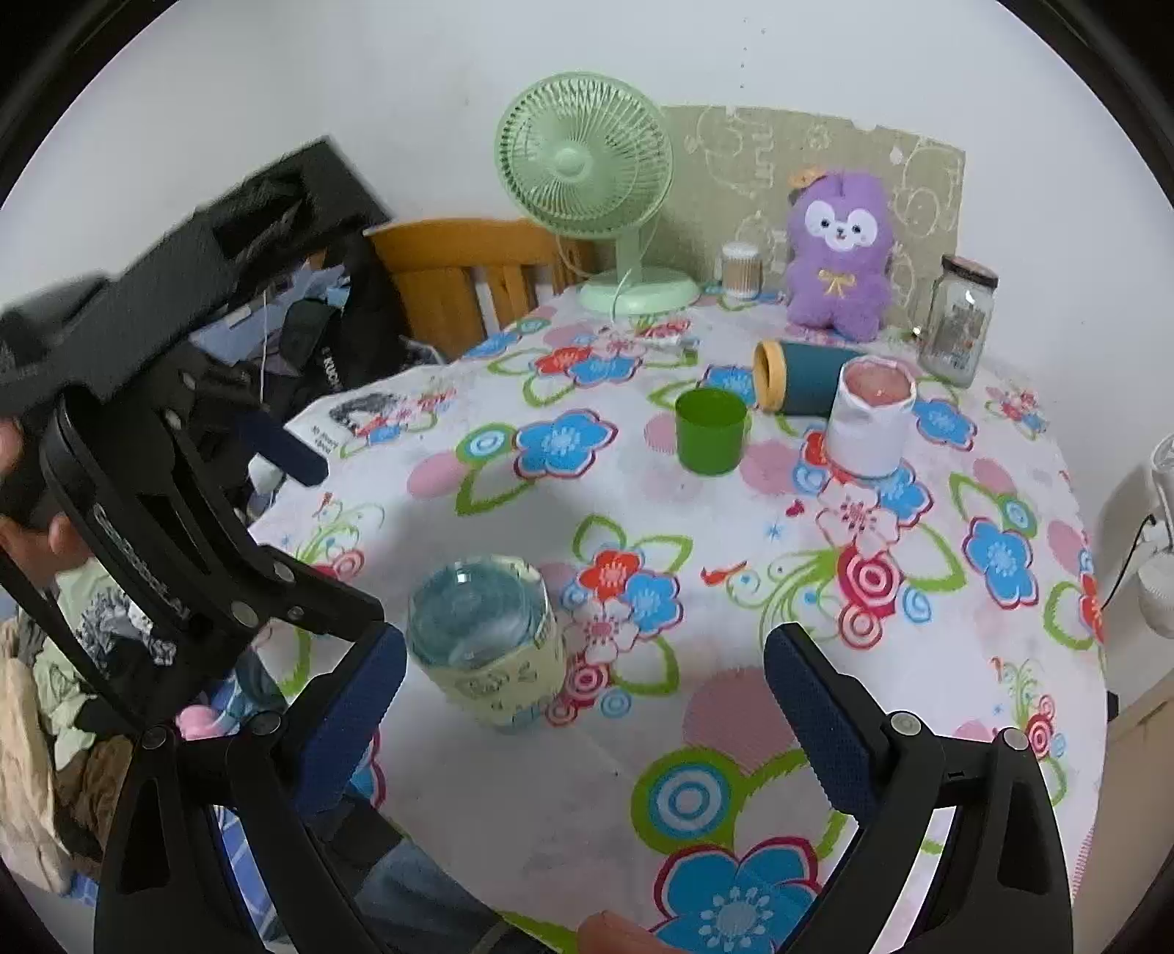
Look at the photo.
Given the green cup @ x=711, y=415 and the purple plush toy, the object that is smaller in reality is the green cup.
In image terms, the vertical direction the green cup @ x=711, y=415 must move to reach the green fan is up.
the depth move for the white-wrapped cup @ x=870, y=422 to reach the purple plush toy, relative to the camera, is farther
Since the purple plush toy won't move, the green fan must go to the right in the image to meet it.
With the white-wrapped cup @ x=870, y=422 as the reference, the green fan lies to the left in the picture.
